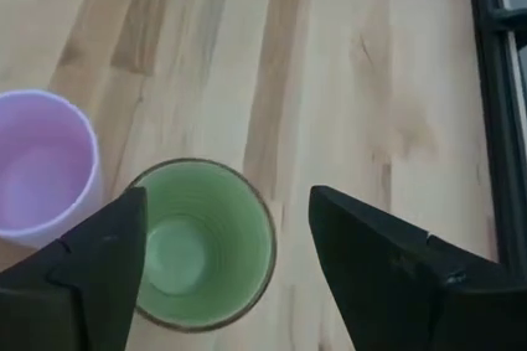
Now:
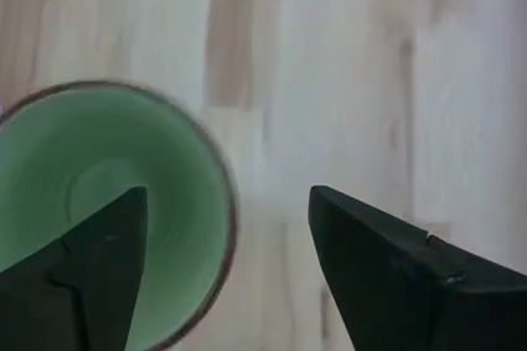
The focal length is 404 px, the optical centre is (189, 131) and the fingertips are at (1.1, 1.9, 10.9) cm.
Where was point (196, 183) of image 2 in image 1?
[250, 233]
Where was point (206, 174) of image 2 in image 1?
[257, 226]
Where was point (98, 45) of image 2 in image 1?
[169, 143]
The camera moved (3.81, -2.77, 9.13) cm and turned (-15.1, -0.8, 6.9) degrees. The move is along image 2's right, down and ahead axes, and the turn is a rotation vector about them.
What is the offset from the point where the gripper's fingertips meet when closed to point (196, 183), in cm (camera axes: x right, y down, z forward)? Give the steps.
Same point in image 1: (250, 233)
Lens distortion: small
Corrected for the turn = (250, 233) rotated by (15.1, 0.8, -6.9) degrees = (259, 117)
Shift in y = 117 - 183 = -66 px
Pixels from centre = 117 - 131 = -14 px
Depth = (focal length * move down - pixels from centre * move ahead) / shift = (404 * (-2.77) - (-14) * 9.13) / (-66) = (-1119.08 - (-127.82)) / (-66) = -991.26 / (-66) = 15.0 cm
Right of the camera = (x - centre x) * depth / focal length = (196 - 189) * 15.0 / 404 = 0.3 cm
Down from the camera = (y - centre y) * depth / focal length = (183 - 131) * 15.0 / 404 = 1.9 cm
From the fingertips = (right, down, depth) - fingertips = (0.3, 1.9, 15.0) - (1.1, 1.9, 10.9) = (-0.8, 0.0, 4.1) cm
Between the fingers? no
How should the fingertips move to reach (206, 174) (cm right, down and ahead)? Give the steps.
Same point in image 1: (257, 226)
Lens distortion: small
Corrected for the turn = (257, 226) rotated by (15.1, 0.8, -6.9) degrees = (266, 109)
Shift in y = 109 - 174 = -65 px
Pixels from centre = 109 - 131 = -22 px
Depth = (focal length * move down - pixels from centre * move ahead) / shift = (404 * (-2.77) - (-22) * 9.13) / (-65) = (-1119.08 - (-200.86)) / (-65) = -918.22 / (-65) = 14.1 cm
Right of the camera = (x - centre x) * depth / focal length = (206 - 189) * 14.1 / 404 = 0.6 cm
Down from the camera = (y - centre y) * depth / focal length = (174 - 131) * 14.1 / 404 = 1.5 cm
From the fingertips = (right, down, depth) - fingertips = (0.6, 1.5, 14.1) - (1.1, 1.9, 10.9) = (-0.5, -0.4, 3.2) cm
Between the fingers? no
